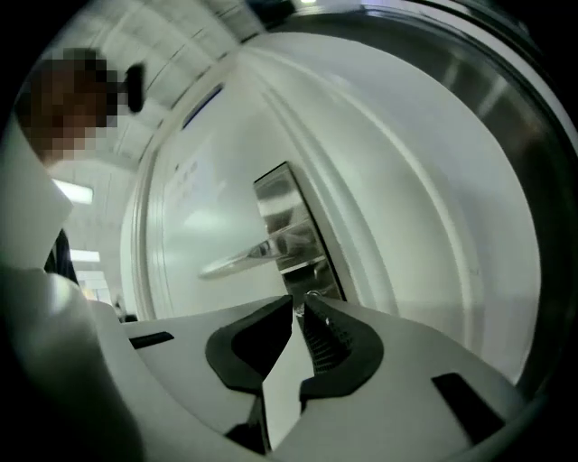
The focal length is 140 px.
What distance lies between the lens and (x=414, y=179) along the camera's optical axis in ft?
0.318

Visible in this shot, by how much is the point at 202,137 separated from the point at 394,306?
56.8 centimetres

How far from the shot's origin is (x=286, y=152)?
0.679 feet

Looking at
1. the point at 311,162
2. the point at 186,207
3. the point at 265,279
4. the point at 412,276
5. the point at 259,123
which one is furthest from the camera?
the point at 186,207

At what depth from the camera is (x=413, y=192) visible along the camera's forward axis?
0.098 m

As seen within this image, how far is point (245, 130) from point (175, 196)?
0.938 ft

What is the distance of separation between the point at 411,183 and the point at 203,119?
2.021ft

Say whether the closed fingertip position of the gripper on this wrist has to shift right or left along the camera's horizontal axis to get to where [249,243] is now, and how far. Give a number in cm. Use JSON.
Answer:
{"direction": "left", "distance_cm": 6.1}

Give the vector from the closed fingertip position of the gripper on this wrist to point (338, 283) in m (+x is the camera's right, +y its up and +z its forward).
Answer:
(0.062, -0.011, 0.045)

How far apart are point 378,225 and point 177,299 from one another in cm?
46.3

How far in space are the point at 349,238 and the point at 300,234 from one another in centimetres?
6.4

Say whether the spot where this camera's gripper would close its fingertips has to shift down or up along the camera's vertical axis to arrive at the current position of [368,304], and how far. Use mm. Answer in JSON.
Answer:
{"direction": "down", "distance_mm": 21}

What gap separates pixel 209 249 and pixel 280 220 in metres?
0.170

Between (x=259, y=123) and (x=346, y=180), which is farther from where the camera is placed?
(x=259, y=123)

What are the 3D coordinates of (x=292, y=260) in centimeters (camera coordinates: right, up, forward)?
(0.1, -3.9, 17.0)

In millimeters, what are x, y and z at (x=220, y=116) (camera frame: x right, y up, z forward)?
(-216, 345, 316)

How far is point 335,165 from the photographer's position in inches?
5.46

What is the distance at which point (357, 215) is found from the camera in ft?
0.417

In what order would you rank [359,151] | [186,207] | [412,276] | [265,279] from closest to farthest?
[412,276], [359,151], [265,279], [186,207]

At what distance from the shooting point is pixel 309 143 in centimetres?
15.6

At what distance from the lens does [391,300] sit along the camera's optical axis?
105mm

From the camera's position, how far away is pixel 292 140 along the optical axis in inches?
6.74

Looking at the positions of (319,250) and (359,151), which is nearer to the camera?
(359,151)

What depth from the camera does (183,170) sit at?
1.114 feet

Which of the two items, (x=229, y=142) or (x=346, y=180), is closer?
(x=346, y=180)

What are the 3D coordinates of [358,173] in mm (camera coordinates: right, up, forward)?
(68, 57, 125)

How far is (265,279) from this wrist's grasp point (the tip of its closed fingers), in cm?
9.6
